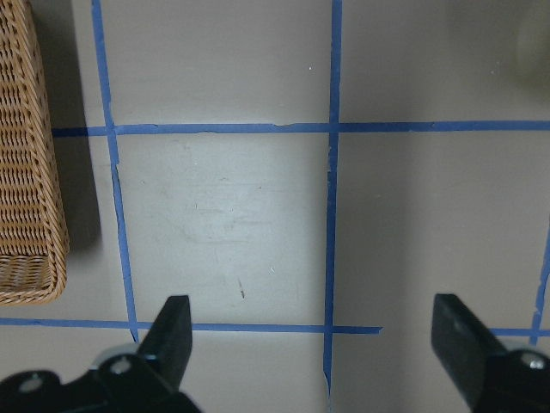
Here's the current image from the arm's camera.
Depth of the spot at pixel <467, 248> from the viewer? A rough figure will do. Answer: 44cm.
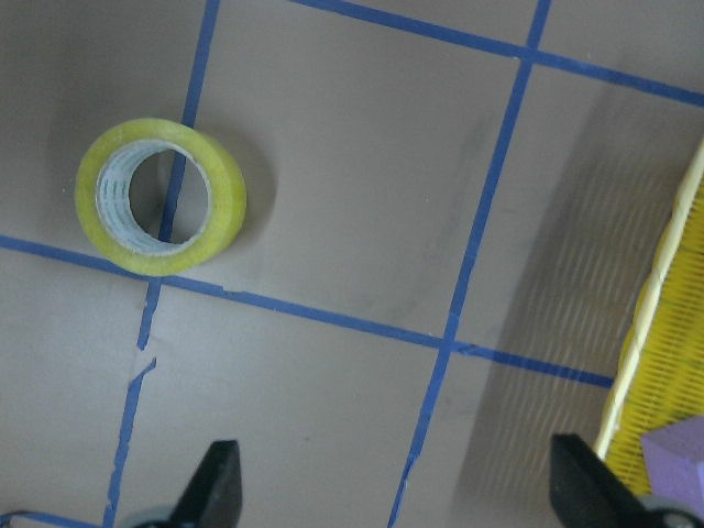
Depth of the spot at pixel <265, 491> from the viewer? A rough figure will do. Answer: 44cm.
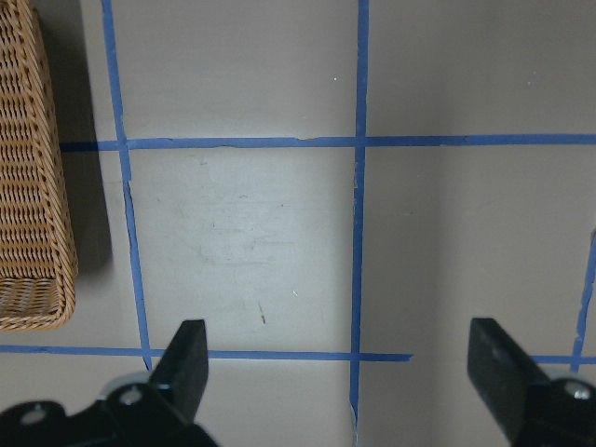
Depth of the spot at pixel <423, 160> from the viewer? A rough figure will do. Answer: 42cm.
